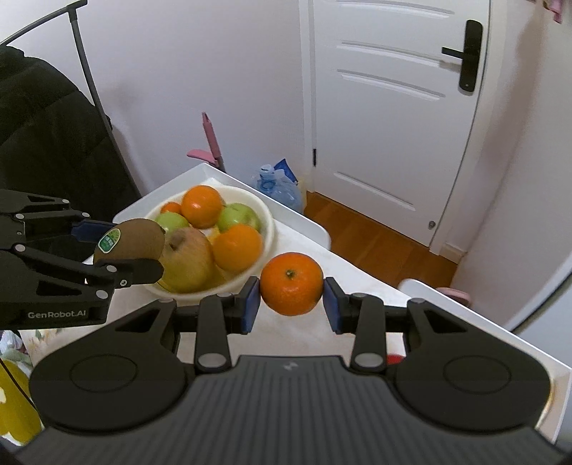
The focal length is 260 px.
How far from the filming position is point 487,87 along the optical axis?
0.662 metres

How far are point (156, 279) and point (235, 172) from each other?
1.035 metres

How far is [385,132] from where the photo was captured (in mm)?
1097

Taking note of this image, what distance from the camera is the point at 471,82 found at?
27.18 inches

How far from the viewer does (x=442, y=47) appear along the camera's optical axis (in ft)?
2.289

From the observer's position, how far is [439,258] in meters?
1.221

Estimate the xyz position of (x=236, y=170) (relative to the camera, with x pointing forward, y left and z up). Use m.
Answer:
(1.166, 0.234, 0.219)

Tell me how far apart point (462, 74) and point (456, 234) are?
2.432 ft

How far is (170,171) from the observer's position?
90.4 centimetres

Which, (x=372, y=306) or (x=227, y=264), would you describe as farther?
(x=227, y=264)

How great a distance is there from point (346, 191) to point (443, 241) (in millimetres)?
605

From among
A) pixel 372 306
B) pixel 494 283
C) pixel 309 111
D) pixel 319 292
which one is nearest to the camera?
pixel 372 306

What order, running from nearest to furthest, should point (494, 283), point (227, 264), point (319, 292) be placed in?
point (319, 292) < point (227, 264) < point (494, 283)

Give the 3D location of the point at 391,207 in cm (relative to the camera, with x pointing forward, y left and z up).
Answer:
(131.1, -52.9, 5.7)

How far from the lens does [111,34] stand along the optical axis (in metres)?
0.496

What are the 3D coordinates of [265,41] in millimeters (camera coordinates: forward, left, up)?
(932, 100, 741)

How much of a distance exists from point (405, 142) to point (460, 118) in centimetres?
28.6

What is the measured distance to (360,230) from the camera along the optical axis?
4.621ft

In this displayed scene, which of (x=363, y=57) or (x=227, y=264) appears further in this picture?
(x=363, y=57)

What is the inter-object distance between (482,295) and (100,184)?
992 mm

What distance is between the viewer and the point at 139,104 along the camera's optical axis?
69.5 cm

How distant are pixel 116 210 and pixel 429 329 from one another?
77.4 centimetres

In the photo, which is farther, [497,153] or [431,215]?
[431,215]
